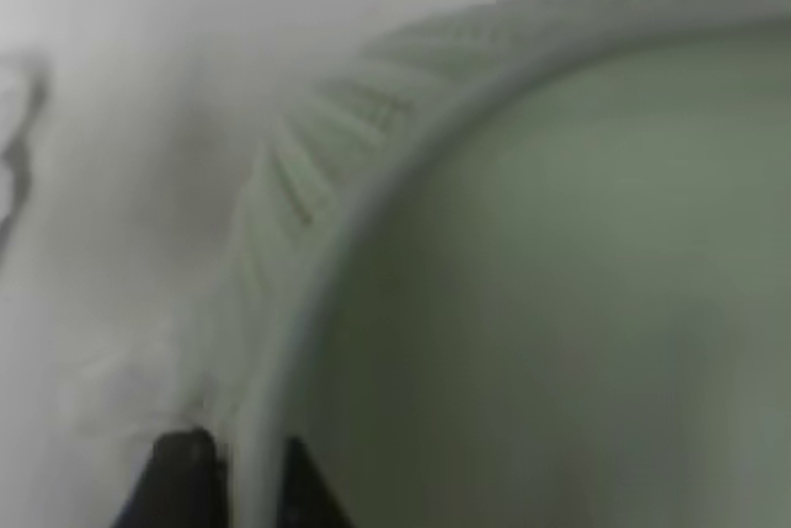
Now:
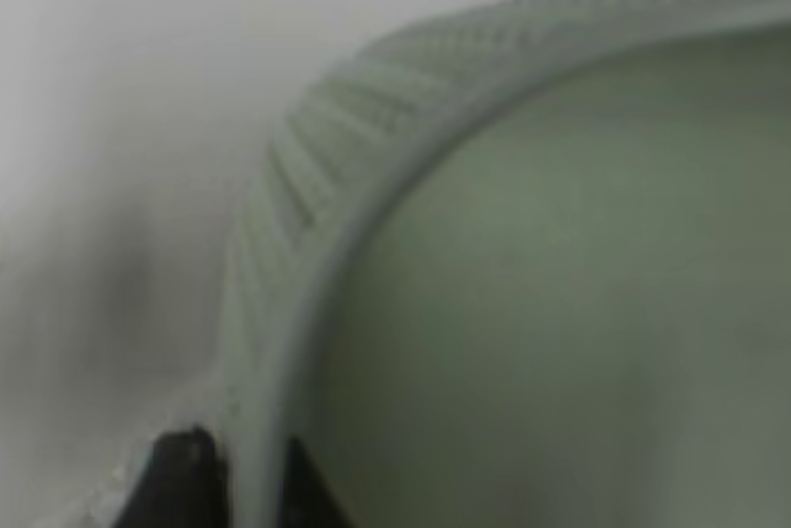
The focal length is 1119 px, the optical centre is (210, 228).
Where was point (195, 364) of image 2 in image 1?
[247, 221]
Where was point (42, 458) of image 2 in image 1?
[94, 306]
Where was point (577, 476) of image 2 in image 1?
[626, 329]
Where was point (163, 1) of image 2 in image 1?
out of view
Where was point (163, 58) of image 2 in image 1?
out of view
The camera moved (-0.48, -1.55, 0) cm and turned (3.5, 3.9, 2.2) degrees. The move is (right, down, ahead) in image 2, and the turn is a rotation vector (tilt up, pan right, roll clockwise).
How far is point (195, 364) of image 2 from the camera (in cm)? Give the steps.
Same point in image 1: (247, 221)
Lens distortion: small
Without the rotation = (247, 221) rotated by (-3.5, -3.9, -2.2) degrees = (172, 289)
Shift in y = 289 − 364 = -75 px
Pixels from centre = 289 − 228 = 61 px
Depth = (focal length × move down − pixels from centre × move ahead) / shift = (1119 × (-1.55) − 61 × 0) / (-75) = (-1734.45 − 0) / (-75) = -1734.45 / (-75) = 23.1 cm
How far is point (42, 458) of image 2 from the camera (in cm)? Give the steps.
Same point in image 1: (94, 306)
Lens distortion: small
Without the rotation = (94, 306) rotated by (-3.5, -3.9, -2.2) degrees = (20, 382)
Shift in y = 382 − 458 = -76 px
Pixels from centre = 382 − 228 = 154 px
Depth = (focal length × move down − pixels from centre × move ahead) / shift = (1119 × (-1.55) − 154 × 0) / (-76) = (-1734.45 − 0) / (-76) = -1734.45 / (-76) = 22.8 cm
